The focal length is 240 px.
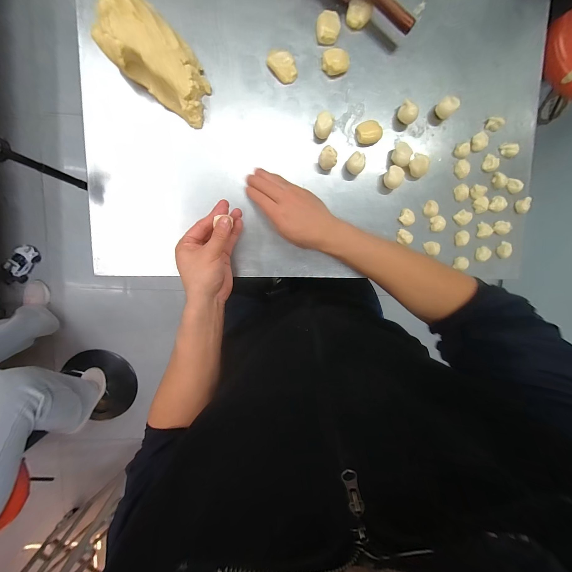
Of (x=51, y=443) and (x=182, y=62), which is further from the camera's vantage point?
(x=51, y=443)

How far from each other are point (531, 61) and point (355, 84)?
35.3 cm

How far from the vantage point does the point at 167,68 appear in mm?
357

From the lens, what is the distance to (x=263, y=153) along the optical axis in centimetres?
43.0

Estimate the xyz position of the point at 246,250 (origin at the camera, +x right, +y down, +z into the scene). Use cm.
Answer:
(-7.1, -6.5, 43.9)

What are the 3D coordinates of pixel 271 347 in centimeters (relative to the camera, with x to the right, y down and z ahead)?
(-2.2, 9.3, 36.3)

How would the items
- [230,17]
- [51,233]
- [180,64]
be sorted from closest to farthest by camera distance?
1. [180,64]
2. [230,17]
3. [51,233]

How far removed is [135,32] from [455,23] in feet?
1.770

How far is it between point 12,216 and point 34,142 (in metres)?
0.406

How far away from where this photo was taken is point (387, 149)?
0.449 m

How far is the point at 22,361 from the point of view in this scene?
1.098m

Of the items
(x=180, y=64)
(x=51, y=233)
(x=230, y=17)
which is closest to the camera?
(x=180, y=64)

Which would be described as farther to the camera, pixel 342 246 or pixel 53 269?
pixel 53 269

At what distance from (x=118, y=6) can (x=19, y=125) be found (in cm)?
141.4

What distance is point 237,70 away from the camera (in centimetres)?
40.8

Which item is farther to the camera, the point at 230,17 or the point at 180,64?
the point at 230,17

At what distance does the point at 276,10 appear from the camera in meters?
0.403

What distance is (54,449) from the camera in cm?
129.8

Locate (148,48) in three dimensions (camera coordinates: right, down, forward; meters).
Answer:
(-0.195, -0.335, 0.342)

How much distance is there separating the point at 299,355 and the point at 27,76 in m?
1.905

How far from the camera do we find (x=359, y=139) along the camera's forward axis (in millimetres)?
432

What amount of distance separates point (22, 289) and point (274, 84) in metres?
1.571

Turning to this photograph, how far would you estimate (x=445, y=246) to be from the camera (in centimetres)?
47.7
